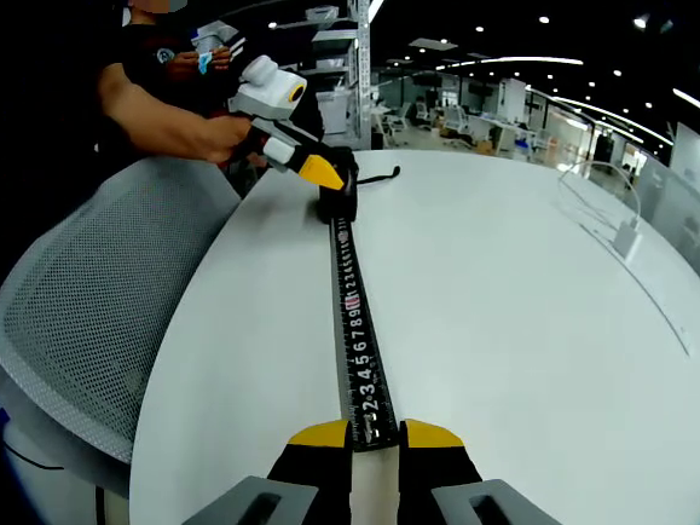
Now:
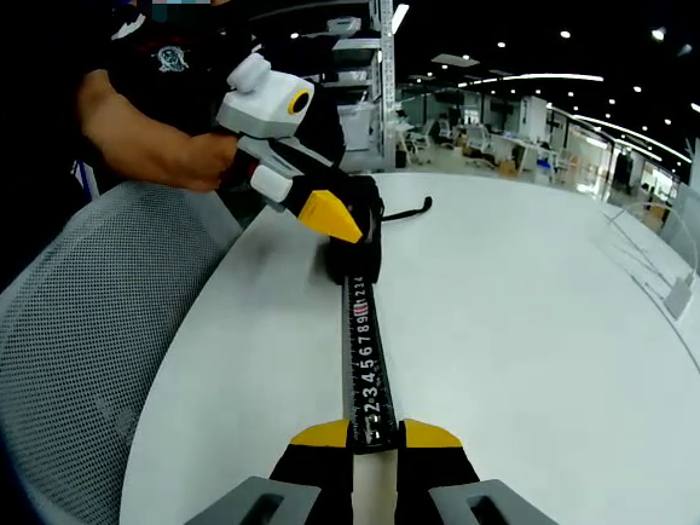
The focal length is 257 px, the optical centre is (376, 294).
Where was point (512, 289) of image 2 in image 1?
[459, 225]
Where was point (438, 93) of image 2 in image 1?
[415, 76]
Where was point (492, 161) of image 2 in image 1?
[469, 141]
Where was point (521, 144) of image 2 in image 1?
[498, 125]
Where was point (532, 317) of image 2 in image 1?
[475, 242]
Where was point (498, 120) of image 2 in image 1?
[476, 102]
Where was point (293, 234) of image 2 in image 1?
[285, 197]
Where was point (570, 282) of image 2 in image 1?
[514, 223]
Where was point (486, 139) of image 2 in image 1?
[463, 120]
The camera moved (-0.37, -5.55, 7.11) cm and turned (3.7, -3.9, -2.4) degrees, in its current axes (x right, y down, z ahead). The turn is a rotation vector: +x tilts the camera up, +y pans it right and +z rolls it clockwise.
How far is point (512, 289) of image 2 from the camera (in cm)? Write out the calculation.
Match in image 1: (459, 225)
Lens distortion: too large to triangulate
Estimated depth ≈ 22.1 cm
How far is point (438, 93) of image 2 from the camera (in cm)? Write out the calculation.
Match in image 1: (415, 76)
Lens distortion: too large to triangulate
Estimated depth ≈ 389.8 cm
